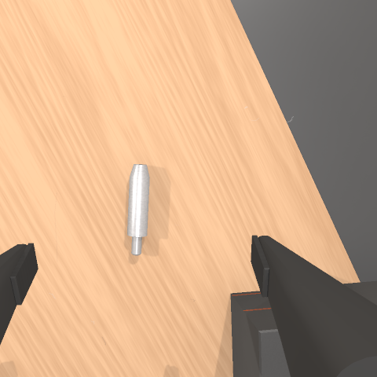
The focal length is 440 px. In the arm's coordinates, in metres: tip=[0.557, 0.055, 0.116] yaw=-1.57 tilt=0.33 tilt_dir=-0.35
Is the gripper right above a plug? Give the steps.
Plug: at (138, 206)
Going straight down, the gripper lands at: (135, 217)
Error right in the picture ≈ 0.002 m
Error up in the picture ≈ 0.006 m
Picture right, in the arm's axes = (cos(yaw), sin(yaw)) = (cos(-1.57), sin(-1.57)) = (0.001, -1.000)
Picture up, in the arm's axes = (-sin(yaw), cos(yaw)) = (1.000, 0.001)
Move = error right × picture right + error up × picture up = 0.002 × (0.001, -1.000) + 0.006 × (1.000, 0.001) = (0.006, -0.002) m
Target = tip + move = (0.557, 0.055) + (0.006, -0.002) = (0.563, 0.053) m
Distance to move = √(0.006² + (-0.002)²) = 0.006 m
Lined up (within 0.02 m)? 0.006 < 0.02, so yes
